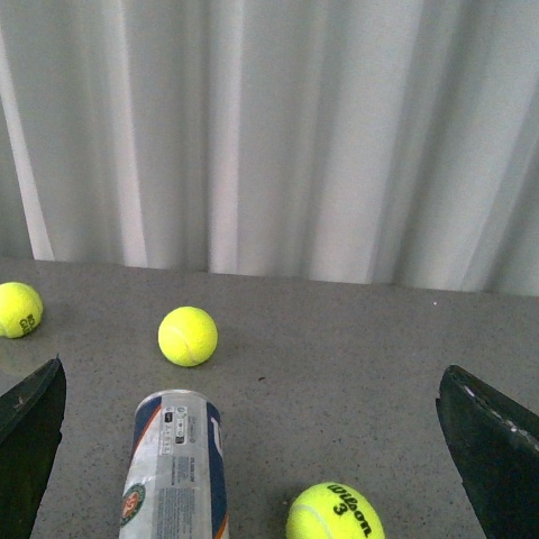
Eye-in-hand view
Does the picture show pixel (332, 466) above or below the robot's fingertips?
Below
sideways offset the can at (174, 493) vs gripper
Left: 0.031 m
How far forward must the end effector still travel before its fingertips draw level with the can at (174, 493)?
0.109 m
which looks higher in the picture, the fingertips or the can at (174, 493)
The fingertips
